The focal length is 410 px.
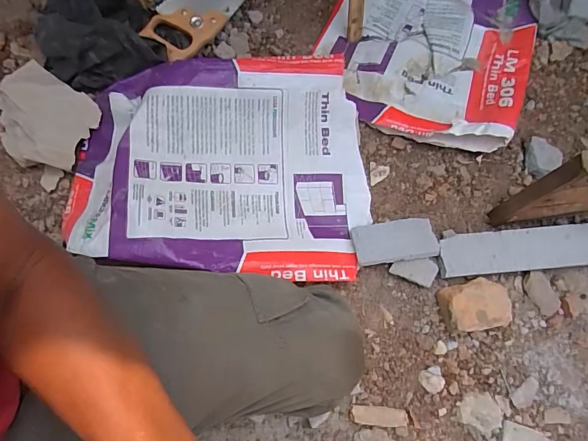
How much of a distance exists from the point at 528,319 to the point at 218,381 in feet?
1.947

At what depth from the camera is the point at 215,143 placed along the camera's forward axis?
746mm

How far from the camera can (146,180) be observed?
0.694m

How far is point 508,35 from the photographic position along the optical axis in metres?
0.865

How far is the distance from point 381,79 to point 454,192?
10.44 inches

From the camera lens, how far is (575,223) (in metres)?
0.772

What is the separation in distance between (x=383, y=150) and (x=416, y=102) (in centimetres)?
12.2

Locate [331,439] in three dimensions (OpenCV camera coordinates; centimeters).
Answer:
(6.3, 36.6, 69.4)

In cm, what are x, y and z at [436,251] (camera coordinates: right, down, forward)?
(25.0, 5.4, 72.9)

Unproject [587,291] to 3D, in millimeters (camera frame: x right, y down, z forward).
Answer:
(534, 129, 755)

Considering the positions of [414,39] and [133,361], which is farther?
[414,39]

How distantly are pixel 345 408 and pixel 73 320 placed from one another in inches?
21.82

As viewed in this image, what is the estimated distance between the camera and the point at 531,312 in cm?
75.0

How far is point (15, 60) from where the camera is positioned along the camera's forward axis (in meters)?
0.806

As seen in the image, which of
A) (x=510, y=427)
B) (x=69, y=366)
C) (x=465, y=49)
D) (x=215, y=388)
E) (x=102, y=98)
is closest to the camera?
(x=69, y=366)

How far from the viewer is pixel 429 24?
33.74 inches

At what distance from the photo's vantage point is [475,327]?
696 millimetres

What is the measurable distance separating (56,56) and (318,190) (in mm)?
545

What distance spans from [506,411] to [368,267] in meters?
0.335

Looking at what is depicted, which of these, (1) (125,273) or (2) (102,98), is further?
(2) (102,98)

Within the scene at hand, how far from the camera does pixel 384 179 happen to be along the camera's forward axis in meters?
0.804

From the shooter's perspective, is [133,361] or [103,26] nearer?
[133,361]

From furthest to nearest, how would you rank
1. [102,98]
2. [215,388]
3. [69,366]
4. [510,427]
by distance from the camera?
[102,98] → [510,427] → [215,388] → [69,366]
